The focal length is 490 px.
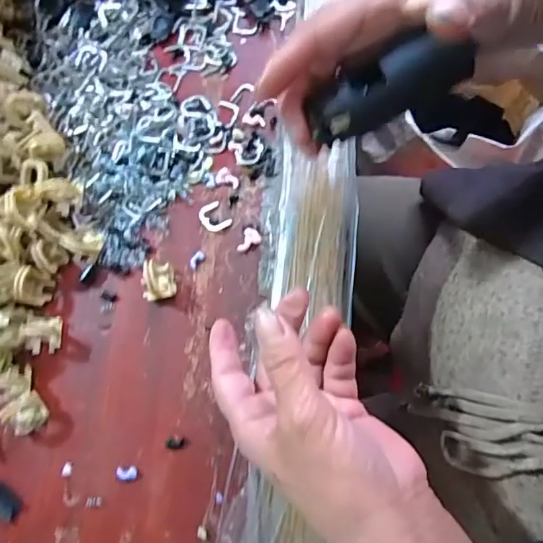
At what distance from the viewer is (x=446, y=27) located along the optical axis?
6.91 inches

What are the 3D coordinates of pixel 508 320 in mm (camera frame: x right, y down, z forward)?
(129, 27, 268)

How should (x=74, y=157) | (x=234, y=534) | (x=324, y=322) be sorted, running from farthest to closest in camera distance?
(x=74, y=157) > (x=234, y=534) > (x=324, y=322)

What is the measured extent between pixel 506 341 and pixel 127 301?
8.92 inches

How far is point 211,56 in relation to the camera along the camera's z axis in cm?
36.3

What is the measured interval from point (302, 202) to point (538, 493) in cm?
20.2

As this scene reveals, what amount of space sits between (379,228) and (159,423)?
0.817 ft

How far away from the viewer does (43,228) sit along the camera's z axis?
0.316 metres

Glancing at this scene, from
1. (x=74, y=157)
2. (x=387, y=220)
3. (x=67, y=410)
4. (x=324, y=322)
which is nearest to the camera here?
(x=324, y=322)

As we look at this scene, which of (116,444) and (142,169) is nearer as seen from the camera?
(116,444)

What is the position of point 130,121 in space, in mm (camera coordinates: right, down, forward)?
(-97, -103, 342)

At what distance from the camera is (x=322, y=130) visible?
239mm

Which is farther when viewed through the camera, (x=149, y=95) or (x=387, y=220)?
(x=387, y=220)

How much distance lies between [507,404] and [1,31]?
1.349ft

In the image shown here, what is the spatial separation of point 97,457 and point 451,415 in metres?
0.211

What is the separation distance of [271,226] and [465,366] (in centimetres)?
14.6

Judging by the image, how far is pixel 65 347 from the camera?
312mm

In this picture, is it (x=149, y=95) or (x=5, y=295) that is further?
(x=149, y=95)

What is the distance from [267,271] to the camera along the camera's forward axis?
0.316m

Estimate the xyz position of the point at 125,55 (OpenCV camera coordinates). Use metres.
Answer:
(-0.104, -0.154, 0.357)

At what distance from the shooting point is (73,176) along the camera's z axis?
334 millimetres

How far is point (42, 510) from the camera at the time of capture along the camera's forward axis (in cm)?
28.9

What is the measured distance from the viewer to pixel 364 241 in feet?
1.433
